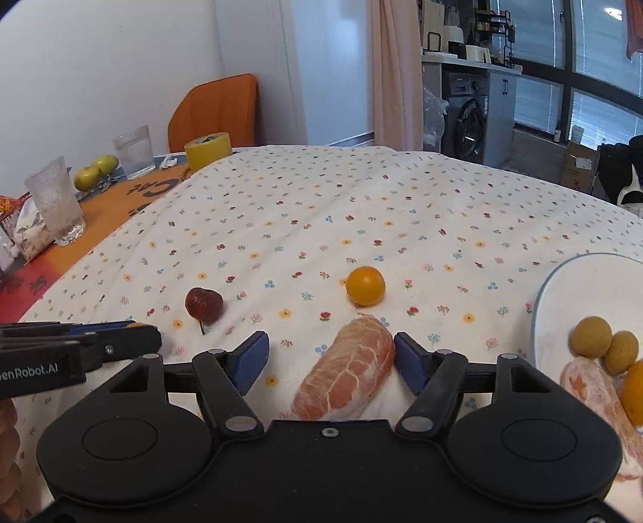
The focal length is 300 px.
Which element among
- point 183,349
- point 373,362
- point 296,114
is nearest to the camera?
point 373,362

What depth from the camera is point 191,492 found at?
35 millimetres

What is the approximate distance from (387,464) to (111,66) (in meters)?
1.358

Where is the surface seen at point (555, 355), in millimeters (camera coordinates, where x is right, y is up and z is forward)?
(122, -49, 124)

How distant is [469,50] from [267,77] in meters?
1.332

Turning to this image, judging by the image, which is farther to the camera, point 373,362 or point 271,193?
point 271,193

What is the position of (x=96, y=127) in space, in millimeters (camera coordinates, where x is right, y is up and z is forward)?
(-909, 535, 794)

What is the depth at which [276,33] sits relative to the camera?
72.7 centimetres

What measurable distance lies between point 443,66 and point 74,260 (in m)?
1.611

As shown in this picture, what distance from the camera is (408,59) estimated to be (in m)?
0.927

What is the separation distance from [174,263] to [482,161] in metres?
2.119

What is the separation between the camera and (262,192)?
13.73 inches

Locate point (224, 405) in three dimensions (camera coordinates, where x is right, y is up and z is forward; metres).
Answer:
(-0.025, -0.033, 0.062)

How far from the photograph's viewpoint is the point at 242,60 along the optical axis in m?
0.909

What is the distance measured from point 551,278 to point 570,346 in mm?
44

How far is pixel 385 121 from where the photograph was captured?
3.497 feet

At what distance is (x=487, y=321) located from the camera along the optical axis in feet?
0.556

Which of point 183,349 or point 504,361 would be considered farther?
point 183,349

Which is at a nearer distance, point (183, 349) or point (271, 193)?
point (183, 349)

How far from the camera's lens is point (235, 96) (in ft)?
2.967

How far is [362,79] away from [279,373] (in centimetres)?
108.5

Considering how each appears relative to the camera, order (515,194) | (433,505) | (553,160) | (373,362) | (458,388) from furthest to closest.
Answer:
1. (553,160)
2. (515,194)
3. (373,362)
4. (458,388)
5. (433,505)

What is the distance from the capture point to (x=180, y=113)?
1.010 meters
